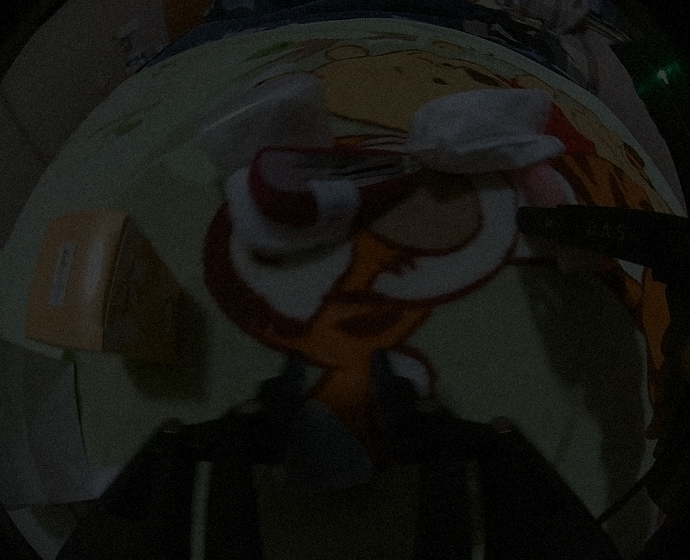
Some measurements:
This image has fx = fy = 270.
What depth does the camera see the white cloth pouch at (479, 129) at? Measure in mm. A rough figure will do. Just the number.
118

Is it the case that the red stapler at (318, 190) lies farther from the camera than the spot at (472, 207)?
No

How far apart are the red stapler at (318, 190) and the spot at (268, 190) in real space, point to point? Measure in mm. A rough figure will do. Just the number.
23

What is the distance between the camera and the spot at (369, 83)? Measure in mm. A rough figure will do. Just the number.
215

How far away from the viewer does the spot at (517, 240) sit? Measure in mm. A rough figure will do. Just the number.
134

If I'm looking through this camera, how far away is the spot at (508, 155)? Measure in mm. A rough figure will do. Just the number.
127

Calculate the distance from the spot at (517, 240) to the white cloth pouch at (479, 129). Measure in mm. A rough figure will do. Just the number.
71

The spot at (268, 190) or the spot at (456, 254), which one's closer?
spot at (268, 190)

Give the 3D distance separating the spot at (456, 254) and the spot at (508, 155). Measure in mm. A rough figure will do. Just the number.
79

